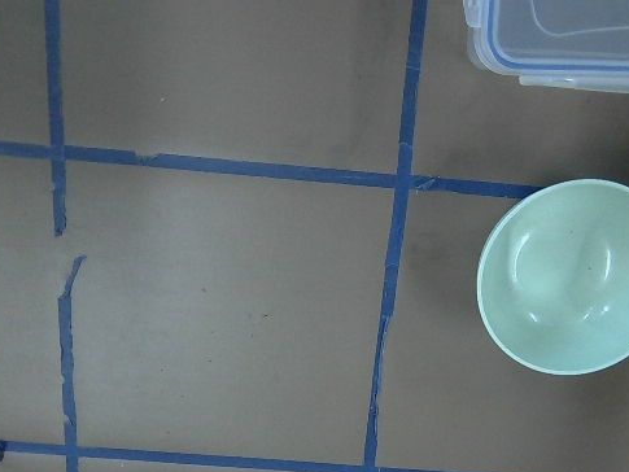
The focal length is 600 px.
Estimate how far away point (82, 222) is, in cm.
44.3
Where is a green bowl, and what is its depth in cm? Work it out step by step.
Pixel: (580, 265)
Edge pixels: (577, 180), (577, 374)
Size in the image = 374 - 180 = 194 px
True size ≈ 13.3 cm
Distance = focal length * true size / size in the image = 600 * 13.3 / 194 = 41.1 cm
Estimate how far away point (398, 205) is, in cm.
44.3
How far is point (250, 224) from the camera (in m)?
0.445
